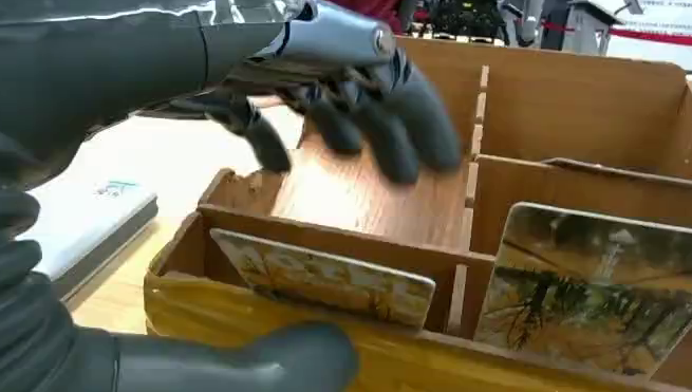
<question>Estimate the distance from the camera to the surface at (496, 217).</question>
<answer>18.5 centimetres</answer>
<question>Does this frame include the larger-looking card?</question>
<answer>yes</answer>
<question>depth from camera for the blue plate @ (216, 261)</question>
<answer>not in frame</answer>
